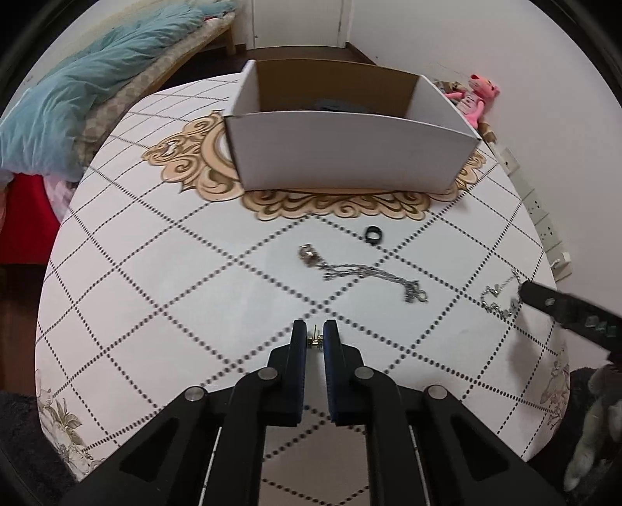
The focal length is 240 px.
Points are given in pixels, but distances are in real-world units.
As the crow flies, the point at (466,227) to the point at (221,262) is 20 cm.
The range from the camera to the point at (254,364) is 13 cm.
Comparing the point at (147,310) and the point at (466,227), the more distant object is the point at (466,227).
